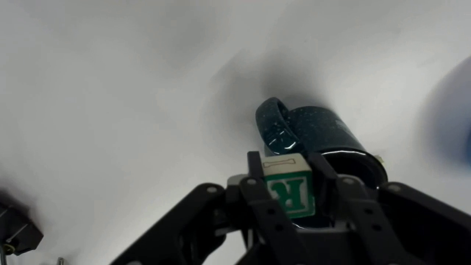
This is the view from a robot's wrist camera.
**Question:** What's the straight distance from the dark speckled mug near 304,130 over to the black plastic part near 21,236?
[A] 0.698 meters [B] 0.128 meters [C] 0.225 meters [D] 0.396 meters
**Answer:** D

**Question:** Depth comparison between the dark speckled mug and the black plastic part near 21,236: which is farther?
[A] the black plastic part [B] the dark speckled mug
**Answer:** A

